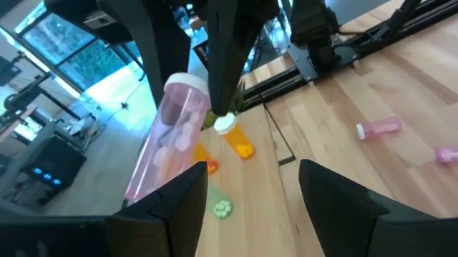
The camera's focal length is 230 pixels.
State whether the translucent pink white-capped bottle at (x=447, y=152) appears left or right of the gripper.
right
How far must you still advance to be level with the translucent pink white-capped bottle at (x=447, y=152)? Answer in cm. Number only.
19
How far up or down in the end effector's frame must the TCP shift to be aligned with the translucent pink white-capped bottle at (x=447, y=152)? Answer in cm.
8 down
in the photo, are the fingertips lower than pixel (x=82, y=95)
yes
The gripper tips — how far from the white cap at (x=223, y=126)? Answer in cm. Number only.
15
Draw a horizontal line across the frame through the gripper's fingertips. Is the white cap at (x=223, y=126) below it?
no
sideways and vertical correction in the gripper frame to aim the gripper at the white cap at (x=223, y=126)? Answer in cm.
2 left, 3 down
